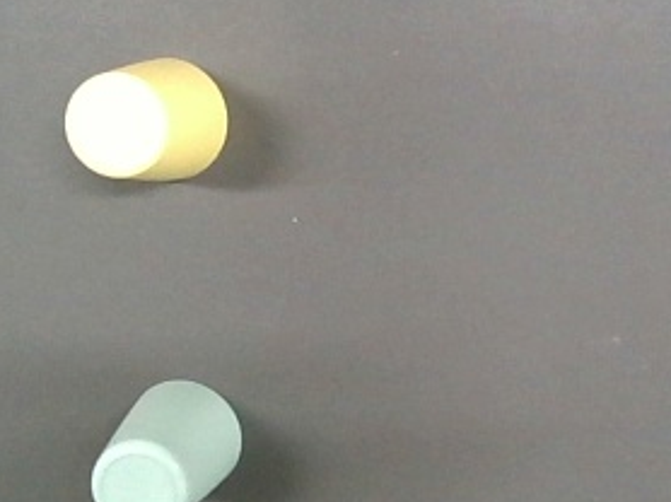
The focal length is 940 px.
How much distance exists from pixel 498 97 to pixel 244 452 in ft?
0.930

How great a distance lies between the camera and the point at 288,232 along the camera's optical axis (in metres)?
0.599

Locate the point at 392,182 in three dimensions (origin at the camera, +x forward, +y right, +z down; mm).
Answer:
(584, 36, -43)

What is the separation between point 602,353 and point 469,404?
91 millimetres

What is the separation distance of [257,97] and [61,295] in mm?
182

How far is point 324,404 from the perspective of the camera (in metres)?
0.615

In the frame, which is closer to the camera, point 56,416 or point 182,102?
point 182,102

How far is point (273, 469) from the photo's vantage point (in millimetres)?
628

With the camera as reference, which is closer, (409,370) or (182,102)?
(182,102)

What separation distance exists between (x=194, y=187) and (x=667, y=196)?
11.67 inches

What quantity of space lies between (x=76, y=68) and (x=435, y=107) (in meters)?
0.226

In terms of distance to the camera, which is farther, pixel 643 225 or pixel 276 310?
pixel 276 310

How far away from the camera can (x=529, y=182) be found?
57.1 cm

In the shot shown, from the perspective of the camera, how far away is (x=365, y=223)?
590 millimetres

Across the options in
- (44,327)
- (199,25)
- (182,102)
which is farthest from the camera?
(44,327)

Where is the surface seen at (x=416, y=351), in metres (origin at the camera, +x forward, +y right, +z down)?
(0.600, 0.053, 0.064)

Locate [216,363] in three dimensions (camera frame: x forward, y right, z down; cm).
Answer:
(62.1, -7.6, 7.2)

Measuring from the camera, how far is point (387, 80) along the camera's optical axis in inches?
22.56

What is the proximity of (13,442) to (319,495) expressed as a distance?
0.207m

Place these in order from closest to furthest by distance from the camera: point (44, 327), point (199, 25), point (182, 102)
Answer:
point (182, 102), point (199, 25), point (44, 327)

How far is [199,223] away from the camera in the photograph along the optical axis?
606 mm

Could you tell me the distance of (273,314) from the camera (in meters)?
0.610

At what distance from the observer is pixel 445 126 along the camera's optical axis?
0.573 m
